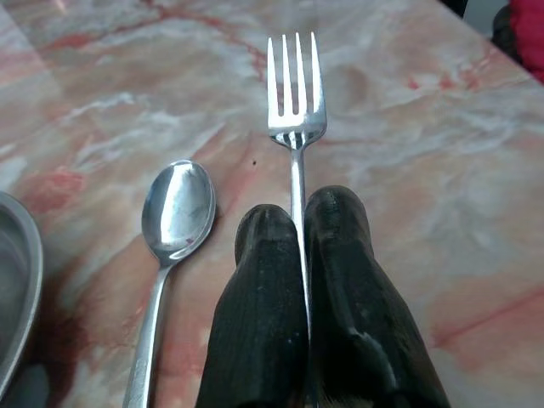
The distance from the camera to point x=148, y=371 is 5.5 inches.
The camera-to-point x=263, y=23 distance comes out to 15.1 inches.
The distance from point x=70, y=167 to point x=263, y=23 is 10.2 inches.
